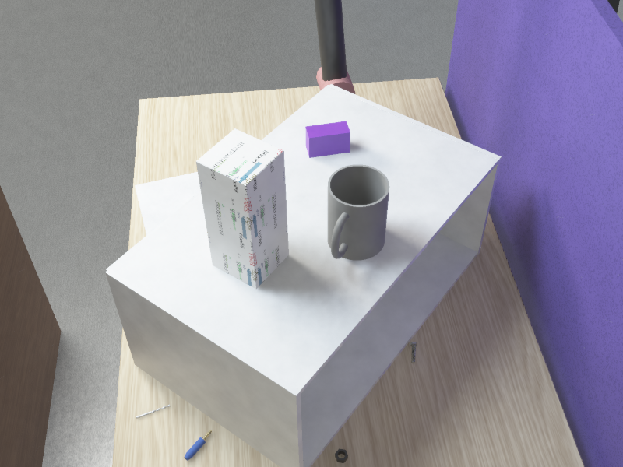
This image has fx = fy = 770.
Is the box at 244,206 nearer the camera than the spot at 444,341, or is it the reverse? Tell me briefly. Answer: The box at 244,206 is in front.
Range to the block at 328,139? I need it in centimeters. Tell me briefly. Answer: Roughly 114.3 cm.
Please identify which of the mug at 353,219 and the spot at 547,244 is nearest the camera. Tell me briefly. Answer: The mug at 353,219, I think.
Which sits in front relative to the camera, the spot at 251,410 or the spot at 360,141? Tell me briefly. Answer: The spot at 251,410 is in front.
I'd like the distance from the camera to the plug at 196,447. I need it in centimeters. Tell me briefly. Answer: That's 106.3 cm.
